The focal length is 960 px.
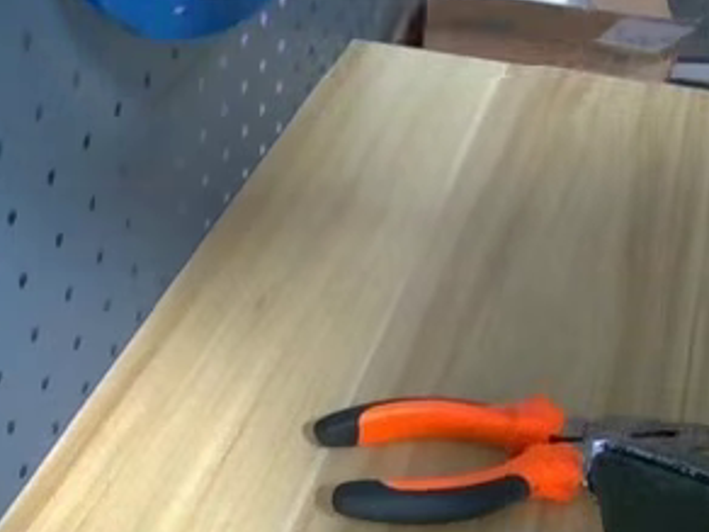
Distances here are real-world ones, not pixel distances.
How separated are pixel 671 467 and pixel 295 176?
0.39m

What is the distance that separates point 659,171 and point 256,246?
20.2 centimetres

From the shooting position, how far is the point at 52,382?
373 millimetres

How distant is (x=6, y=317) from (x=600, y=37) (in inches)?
33.92

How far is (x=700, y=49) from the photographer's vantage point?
3.472 feet

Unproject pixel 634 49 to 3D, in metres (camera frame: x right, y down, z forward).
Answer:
(0.278, -0.215, 1.065)

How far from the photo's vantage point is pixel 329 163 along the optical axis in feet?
1.61

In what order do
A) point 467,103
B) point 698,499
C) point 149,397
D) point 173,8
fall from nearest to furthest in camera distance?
point 698,499 < point 173,8 < point 149,397 < point 467,103

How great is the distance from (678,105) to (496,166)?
11.5 cm

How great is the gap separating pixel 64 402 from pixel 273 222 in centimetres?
14.0

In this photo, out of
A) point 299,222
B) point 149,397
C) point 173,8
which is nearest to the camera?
point 173,8

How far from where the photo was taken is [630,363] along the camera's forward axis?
0.40 m

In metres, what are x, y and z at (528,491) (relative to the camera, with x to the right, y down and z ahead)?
(0.060, 0.079, 0.339)

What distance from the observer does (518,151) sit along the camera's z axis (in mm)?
509

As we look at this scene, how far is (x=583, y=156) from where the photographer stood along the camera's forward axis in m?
0.51

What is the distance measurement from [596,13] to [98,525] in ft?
2.88

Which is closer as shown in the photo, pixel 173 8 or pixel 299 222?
pixel 173 8

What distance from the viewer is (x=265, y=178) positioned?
0.48 meters

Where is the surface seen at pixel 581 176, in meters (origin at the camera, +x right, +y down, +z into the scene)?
(0.107, -0.042, 0.495)

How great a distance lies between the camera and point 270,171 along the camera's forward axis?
18.99 inches

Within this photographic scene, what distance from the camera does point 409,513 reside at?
327mm

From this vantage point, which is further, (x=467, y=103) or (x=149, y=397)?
(x=467, y=103)

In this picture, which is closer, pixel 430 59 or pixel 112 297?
pixel 112 297
